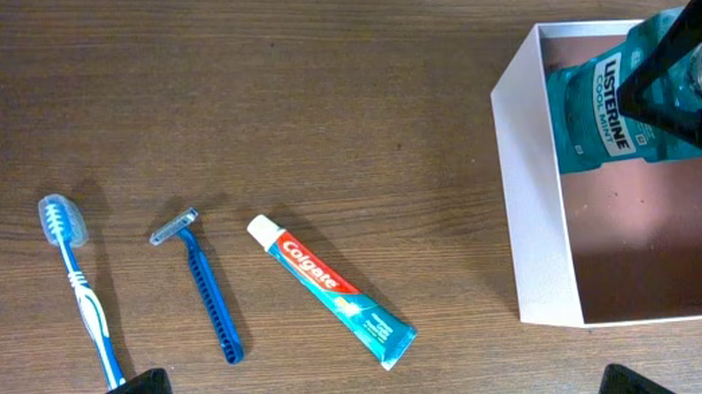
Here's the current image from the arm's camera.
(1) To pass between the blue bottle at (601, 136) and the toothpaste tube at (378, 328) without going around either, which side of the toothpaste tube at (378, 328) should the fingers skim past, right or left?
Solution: right
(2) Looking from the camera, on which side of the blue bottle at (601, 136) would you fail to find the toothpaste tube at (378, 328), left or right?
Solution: right
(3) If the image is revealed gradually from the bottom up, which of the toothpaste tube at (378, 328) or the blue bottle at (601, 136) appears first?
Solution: the toothpaste tube
